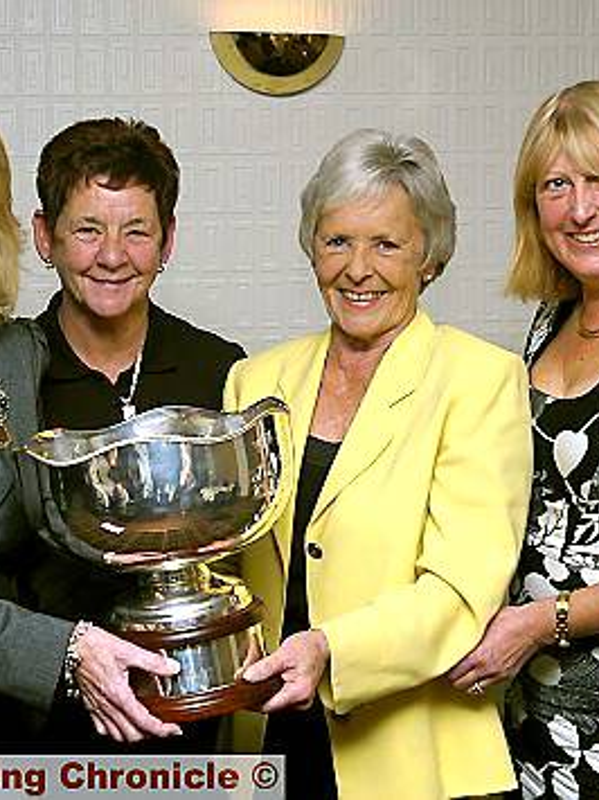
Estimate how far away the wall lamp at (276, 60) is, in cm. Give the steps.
Edges: (211, 47), (343, 50)
True size ≈ 22.1 cm
Apparent size = √((343 − 211)² + (50 − 47)²) = 132 px
Focal length ≈ 1630 px
Distance from the camera = focal length × true size ÷ apparent size = 1630 × 22.1 ÷ 132 = 272.9 cm
